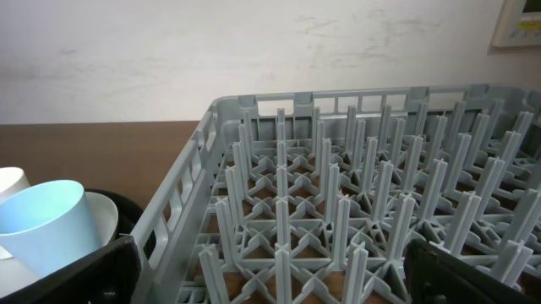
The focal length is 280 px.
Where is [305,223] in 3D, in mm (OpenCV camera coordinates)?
(43, 82, 314)

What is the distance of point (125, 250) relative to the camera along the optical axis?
0.086m

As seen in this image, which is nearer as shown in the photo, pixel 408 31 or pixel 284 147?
pixel 284 147

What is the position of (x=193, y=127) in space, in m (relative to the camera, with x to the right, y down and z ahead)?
(-0.170, -0.055, 0.624)

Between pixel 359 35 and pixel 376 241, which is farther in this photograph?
pixel 359 35

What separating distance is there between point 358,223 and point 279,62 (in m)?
0.382

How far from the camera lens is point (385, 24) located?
517 millimetres

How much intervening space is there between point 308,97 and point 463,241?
29.6cm

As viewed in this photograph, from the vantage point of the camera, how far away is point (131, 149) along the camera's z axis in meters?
0.551

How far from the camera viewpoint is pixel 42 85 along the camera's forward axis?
656 mm

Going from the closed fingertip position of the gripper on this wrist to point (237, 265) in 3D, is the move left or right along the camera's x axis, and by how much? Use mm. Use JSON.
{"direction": "left", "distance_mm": 30}

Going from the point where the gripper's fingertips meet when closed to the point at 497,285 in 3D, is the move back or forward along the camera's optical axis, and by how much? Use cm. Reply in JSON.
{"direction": "back", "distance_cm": 3.2}

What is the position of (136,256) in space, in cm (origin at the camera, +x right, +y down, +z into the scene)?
(-4.6, 3.7, 9.5)

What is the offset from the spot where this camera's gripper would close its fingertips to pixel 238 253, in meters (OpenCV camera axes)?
(-0.030, 0.071, 0.188)

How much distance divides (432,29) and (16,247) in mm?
672

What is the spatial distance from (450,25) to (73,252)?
2.194 feet

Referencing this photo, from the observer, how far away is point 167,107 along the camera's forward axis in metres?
0.650

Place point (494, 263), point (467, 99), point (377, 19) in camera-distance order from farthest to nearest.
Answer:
point (377, 19) > point (467, 99) > point (494, 263)

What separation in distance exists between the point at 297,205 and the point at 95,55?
569mm

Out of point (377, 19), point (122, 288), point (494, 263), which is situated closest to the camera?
point (122, 288)

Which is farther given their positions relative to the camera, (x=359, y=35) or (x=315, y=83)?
(x=315, y=83)

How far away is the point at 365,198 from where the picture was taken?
1.126 ft

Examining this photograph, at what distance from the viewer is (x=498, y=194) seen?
1.127 feet

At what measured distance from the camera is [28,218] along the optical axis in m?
0.275

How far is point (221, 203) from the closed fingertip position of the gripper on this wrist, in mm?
154

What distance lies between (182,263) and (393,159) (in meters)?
0.317

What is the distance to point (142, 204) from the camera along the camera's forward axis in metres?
0.394
